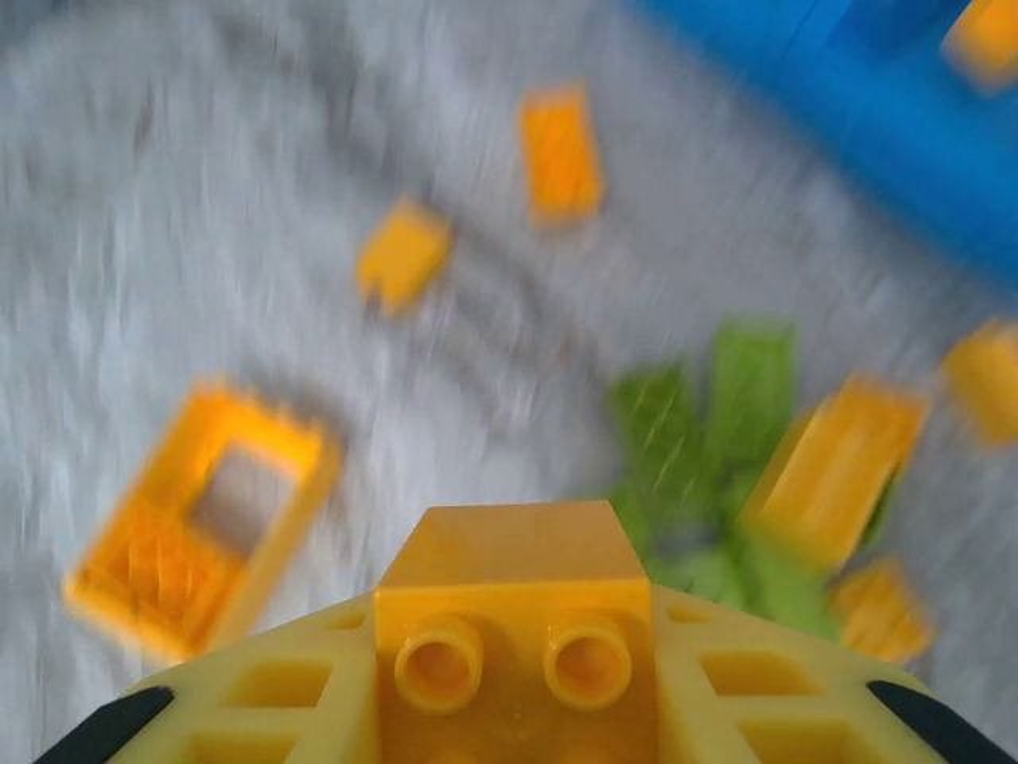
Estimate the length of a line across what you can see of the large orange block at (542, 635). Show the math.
True size ≈ 3.2 cm
Edges: (375, 642), (651, 631)
Apparent size = √((651 − 375)² + (642 − 631)²) = 276 px
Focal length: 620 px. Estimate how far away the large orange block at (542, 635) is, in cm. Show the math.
Depth = focal length × true size / apparent size = 620 × 3.2 / 276 = 7.2 cm
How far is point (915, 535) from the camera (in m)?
0.244
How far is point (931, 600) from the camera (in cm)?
23.6
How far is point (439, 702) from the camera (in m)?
0.067
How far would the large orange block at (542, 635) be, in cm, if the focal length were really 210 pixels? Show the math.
Depth = focal length × true size / apparent size = 210 × 3.2 / 276 = 2.4 cm
